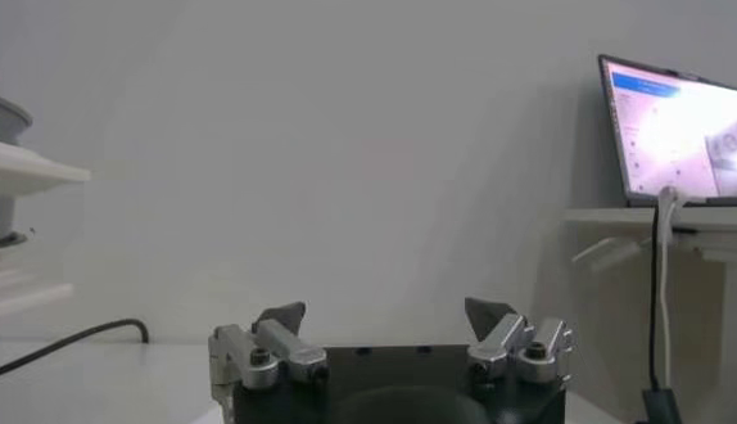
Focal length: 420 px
The spot at pixel 394,7 is how far from the camera?
Answer: 26.1 in
Need depth of the spot at pixel 140,366 from the camera.
Answer: 18.3 in
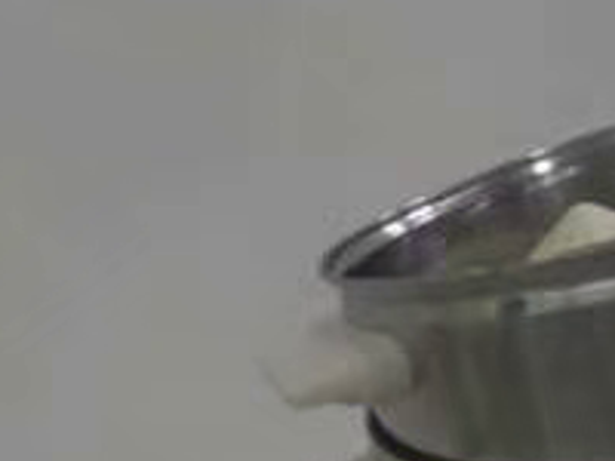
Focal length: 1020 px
The spot at pixel 241,370 is how far from the camera?
Answer: 28.7 in
Need depth of the spot at pixel 312,397 from the camera.
Answer: 13.7 in
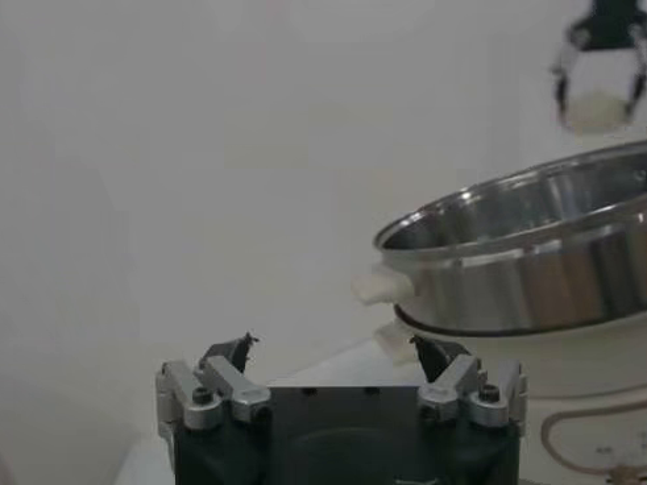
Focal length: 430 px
The spot at pixel 386,239 is how far from the camera?
Answer: 17.1 in
Need depth of the spot at pixel 356,119 from the camera.
Answer: 28.0 in
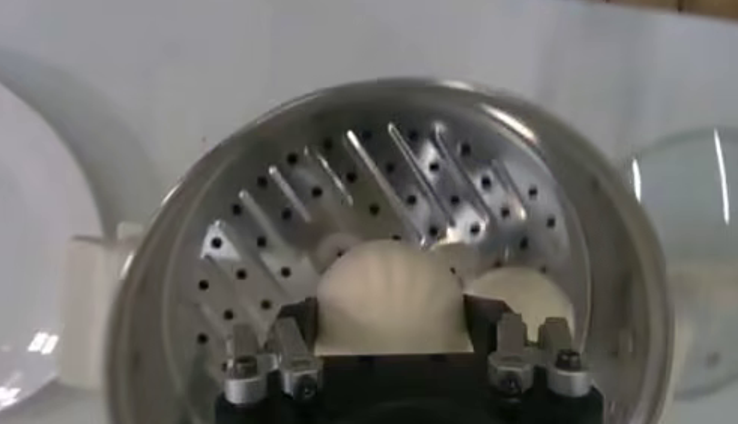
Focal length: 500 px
The spot at pixel 356,263 is how far from the camera?
Answer: 9.2 in
Need depth of the spot at pixel 483,254 from the camera.
Answer: 13.0 in
